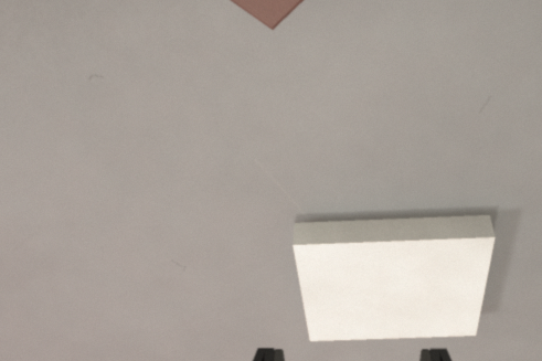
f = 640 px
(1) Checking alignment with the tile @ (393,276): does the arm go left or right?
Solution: right
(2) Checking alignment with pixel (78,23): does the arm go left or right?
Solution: left
